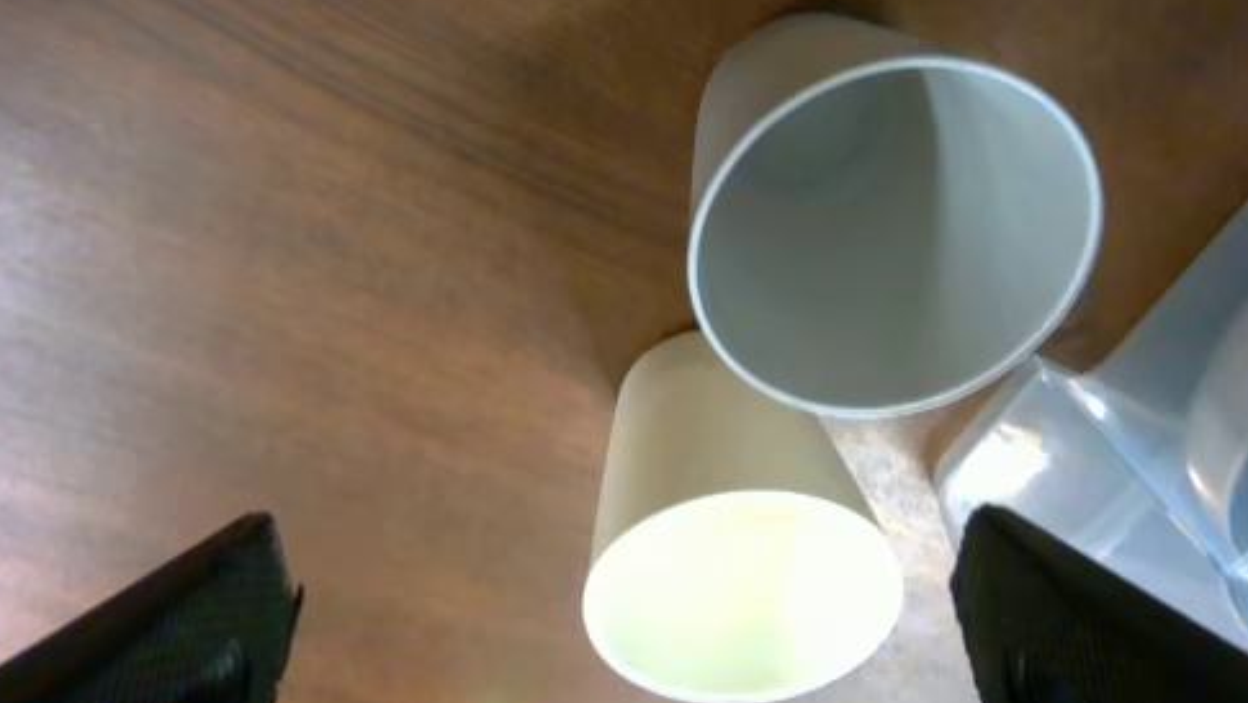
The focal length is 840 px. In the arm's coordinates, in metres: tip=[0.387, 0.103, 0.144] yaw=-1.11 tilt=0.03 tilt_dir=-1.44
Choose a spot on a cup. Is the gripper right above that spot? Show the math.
Cup: at (901, 204)
Where the gripper would land: (618, 132)
Error right in the picture ≈ 0.074 m
Error up in the picture ≈ -0.011 m
Picture right, in the arm's axes = (cos(yaw), sin(yaw)) = (cos(-1.11), sin(-1.11)) = (0.445, -0.896)
Picture up, in the arm's axes = (-sin(yaw), cos(yaw)) = (0.896, 0.445)
Move = error right · picture right + error up · picture up = 0.074 · (0.445, -0.896) + (-0.011) · (0.896, 0.445) = (0.023, -0.071) m
Goal = tip + move = (0.387, 0.103) + (0.023, -0.071) = (0.410, 0.032) m
Length of the move = √(0.023² + (-0.071)²) = 0.075 m
Lined up (within 0.02 m)? 0.075 ≥ 0.02, so no
